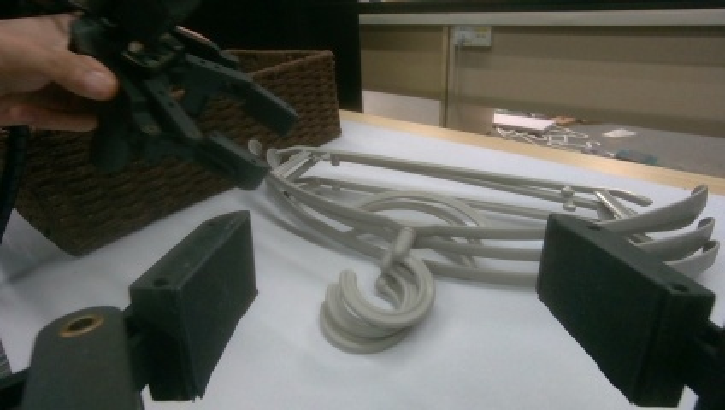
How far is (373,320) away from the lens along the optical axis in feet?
0.765

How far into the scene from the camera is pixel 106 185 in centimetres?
34.5

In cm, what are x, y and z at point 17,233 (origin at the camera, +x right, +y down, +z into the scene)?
(-36.2, 2.9, 38.9)

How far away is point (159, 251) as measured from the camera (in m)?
0.342

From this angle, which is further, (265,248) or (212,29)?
(212,29)

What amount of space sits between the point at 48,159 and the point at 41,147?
0.42 inches

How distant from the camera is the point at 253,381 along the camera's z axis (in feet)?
0.733

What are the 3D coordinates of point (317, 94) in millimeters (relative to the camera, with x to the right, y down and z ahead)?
(-59, -151, 504)

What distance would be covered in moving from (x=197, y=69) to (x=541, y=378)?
289mm

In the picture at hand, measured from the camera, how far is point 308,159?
0.435 meters

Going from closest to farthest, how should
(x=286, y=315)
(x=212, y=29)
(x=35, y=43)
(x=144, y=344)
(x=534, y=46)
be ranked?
(x=144, y=344)
(x=35, y=43)
(x=286, y=315)
(x=212, y=29)
(x=534, y=46)

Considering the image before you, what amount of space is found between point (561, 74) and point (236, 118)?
689 millimetres

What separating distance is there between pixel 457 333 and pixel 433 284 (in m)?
0.035

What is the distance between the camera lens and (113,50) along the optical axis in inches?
8.24

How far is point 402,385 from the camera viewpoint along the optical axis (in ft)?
0.699

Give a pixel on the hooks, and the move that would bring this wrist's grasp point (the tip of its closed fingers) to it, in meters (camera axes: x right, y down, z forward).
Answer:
[377,308], offset (0.001, 0.059, 0.130)

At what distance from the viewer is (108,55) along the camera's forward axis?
0.682 ft

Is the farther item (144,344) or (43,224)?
(43,224)
